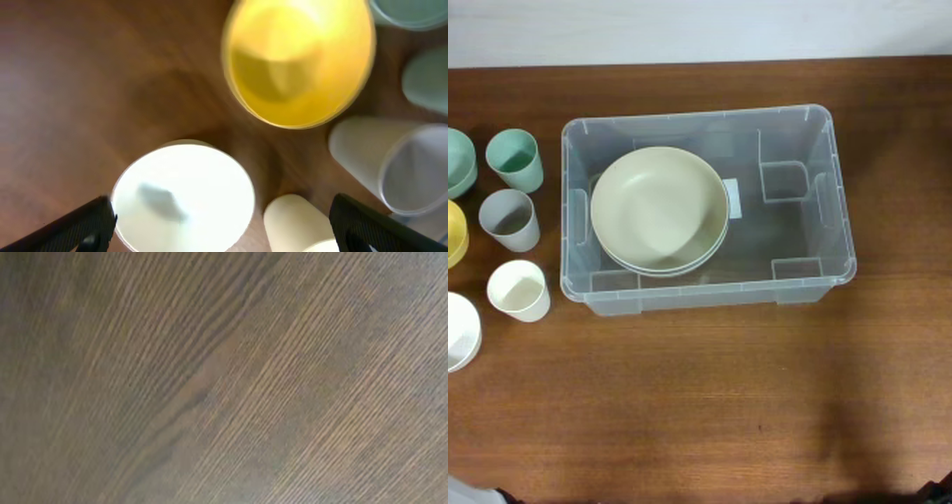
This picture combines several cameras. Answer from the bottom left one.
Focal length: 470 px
The spot at pixel (9, 477) and the table at (264, 339) are 205 millimetres apart.
As the crow flies, the spot at pixel (163, 290) to the spot at pixel (207, 476) is 123 millimetres.
Measured in 3D, the distance from the spot at pixel (124, 358) to the spot at pixel (385, 341) is 146 millimetres.
The camera sees the table at (264, 339) at a depth of 257 millimetres.
The distance between the lens and the spot at pixel (32, 498) is 335 millimetres.
In camera coordinates, the spot at pixel (385, 341) has a depth of 248 millimetres.
The spot at pixel (163, 290) has a depth from the camera of 254 millimetres.
The spot at pixel (25, 345) lies at roughly 282 millimetres from the camera.
